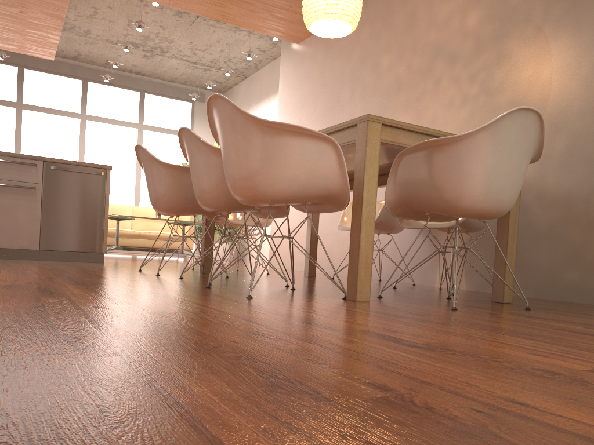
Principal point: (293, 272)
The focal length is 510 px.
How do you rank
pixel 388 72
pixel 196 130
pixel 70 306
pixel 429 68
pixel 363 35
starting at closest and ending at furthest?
pixel 70 306, pixel 429 68, pixel 388 72, pixel 363 35, pixel 196 130

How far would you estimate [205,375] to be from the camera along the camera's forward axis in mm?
768

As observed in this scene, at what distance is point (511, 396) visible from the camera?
0.76m

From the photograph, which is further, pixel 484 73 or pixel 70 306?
pixel 484 73

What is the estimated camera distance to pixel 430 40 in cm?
432

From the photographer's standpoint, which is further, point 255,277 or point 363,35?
point 363,35

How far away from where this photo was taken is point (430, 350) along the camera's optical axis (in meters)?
1.11

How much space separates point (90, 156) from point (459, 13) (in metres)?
7.30

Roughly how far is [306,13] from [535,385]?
3273 millimetres

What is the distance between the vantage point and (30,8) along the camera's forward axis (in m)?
5.41

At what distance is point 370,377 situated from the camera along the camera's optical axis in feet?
2.70

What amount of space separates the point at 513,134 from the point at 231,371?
6.08 feet

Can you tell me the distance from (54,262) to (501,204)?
11.5 ft

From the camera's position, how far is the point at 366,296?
2.25m

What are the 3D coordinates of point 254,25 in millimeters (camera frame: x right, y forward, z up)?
(-445, 5882, 2840)

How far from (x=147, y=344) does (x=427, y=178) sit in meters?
1.67

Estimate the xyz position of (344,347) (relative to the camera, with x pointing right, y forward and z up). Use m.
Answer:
(0.11, 1.08, -0.16)

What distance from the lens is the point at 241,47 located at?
26.4 feet

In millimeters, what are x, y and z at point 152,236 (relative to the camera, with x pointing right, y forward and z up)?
(-2231, 8134, 564)

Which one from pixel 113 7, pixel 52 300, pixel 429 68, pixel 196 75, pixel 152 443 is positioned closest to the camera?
pixel 152 443

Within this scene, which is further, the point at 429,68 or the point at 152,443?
the point at 429,68

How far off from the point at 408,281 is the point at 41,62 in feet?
25.7

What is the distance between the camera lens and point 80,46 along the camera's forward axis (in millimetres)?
8419
